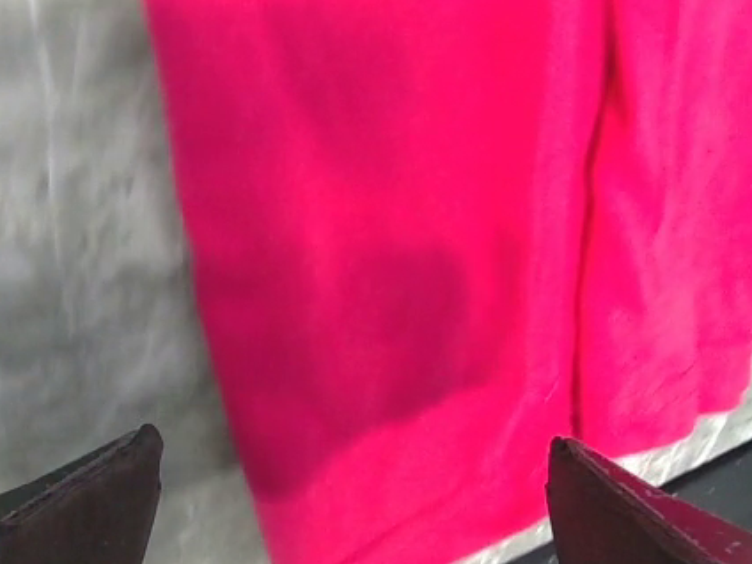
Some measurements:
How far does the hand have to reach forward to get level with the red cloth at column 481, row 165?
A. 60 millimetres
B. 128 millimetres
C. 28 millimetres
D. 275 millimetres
A. 60 millimetres
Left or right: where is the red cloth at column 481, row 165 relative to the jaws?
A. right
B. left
A. right
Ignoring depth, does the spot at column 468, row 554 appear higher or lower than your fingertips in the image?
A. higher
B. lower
B. lower
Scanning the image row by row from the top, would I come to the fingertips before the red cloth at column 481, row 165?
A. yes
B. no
B. no
